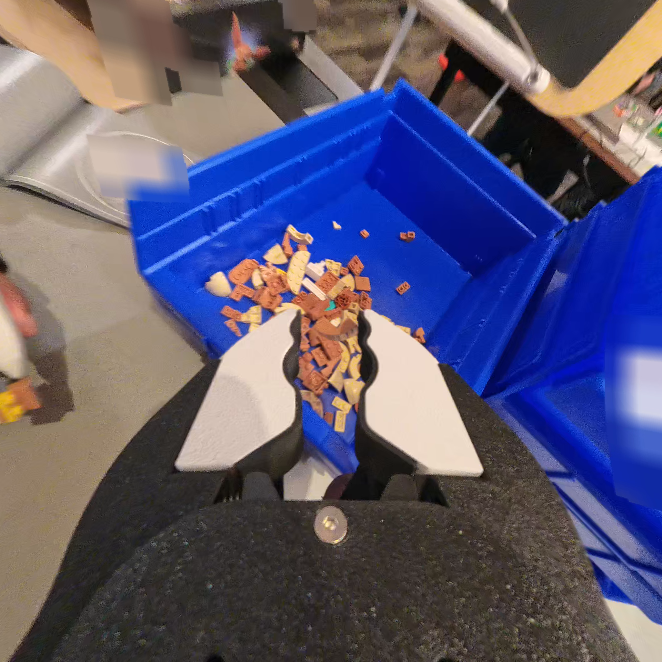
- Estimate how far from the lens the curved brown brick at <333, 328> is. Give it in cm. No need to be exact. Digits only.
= 25
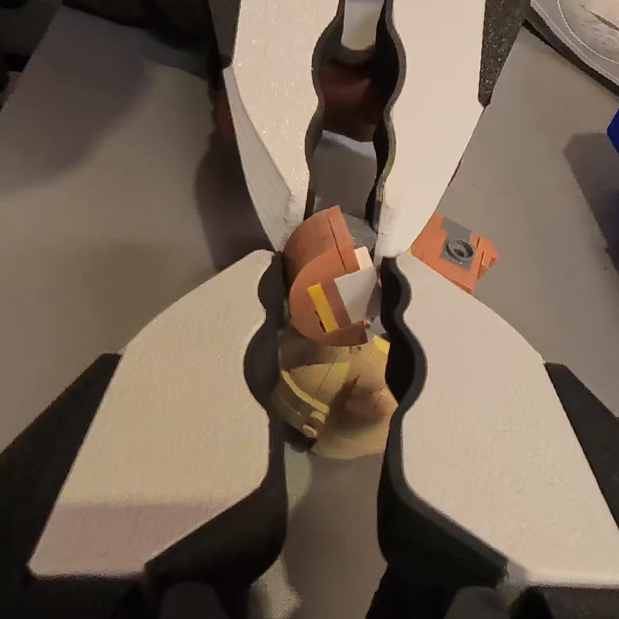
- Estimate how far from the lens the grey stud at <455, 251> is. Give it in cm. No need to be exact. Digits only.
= 21
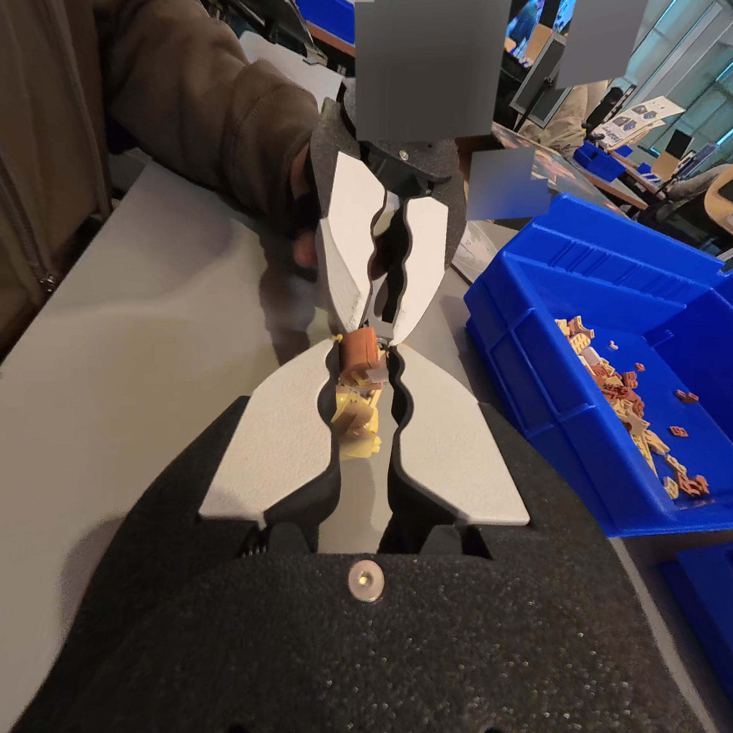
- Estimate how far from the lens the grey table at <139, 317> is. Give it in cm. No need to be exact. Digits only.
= 19
